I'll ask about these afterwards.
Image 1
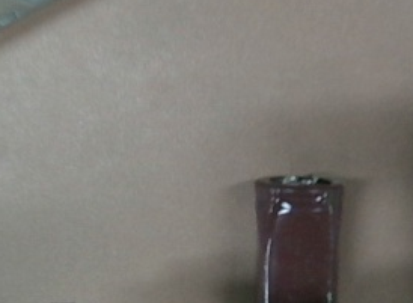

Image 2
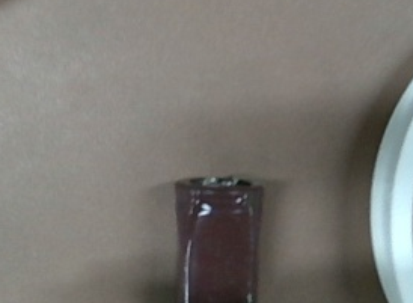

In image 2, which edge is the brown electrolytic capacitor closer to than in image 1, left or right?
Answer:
Left.
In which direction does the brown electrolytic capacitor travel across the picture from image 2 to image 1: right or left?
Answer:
Right.
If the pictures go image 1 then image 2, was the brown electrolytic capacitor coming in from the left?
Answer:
No.
